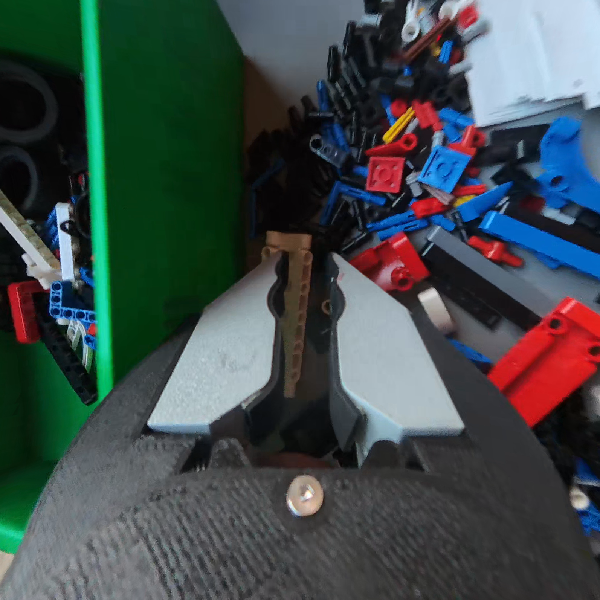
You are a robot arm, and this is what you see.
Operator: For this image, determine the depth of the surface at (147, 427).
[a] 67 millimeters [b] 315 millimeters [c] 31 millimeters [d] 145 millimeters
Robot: a
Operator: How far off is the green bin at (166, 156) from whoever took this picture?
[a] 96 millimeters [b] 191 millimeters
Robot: a
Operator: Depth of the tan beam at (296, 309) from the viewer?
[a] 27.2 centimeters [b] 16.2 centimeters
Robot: b
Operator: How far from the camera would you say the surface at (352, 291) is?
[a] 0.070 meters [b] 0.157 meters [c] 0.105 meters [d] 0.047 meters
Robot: c
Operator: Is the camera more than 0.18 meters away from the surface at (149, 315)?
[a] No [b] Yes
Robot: a
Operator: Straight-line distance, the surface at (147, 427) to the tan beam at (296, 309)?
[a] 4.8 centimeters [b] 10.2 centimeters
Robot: b
